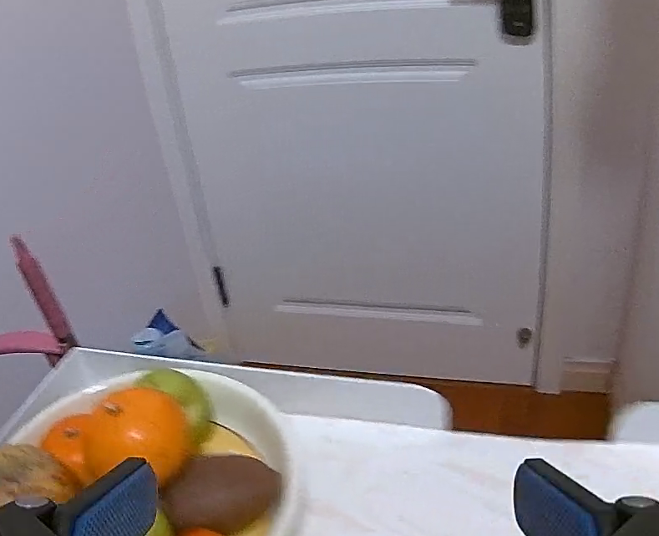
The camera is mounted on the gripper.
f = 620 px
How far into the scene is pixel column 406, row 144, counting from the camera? About 119.6 cm.
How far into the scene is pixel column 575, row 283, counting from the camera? About 124.8 cm.
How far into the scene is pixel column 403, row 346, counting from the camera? About 146.9 cm.
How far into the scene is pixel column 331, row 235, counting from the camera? About 135.8 cm.
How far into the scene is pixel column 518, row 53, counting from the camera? About 104.1 cm.
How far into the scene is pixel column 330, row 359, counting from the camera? About 155.2 cm.
